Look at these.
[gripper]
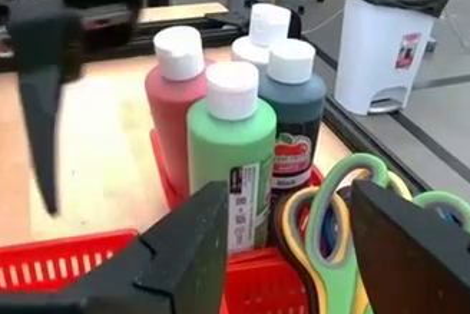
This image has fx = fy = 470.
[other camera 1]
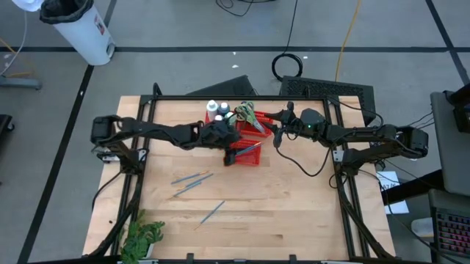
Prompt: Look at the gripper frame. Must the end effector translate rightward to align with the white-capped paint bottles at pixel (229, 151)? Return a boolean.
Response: false

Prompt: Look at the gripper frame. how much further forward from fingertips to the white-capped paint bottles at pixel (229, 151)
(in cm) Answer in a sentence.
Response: Moving straight along its axis, the tool tip reaches the level of the white-capped paint bottles at pixel (229, 151) after 12.4 cm.

